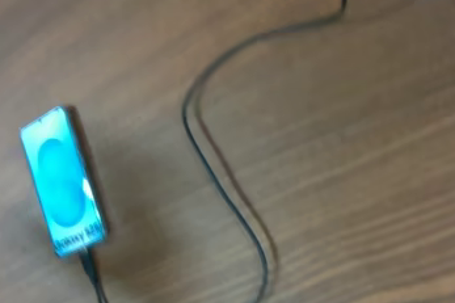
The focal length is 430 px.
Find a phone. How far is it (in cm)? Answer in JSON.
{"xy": [66, 192], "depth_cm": 43.1}
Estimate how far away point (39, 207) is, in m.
0.45
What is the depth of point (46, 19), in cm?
45.3
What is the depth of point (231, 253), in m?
0.38
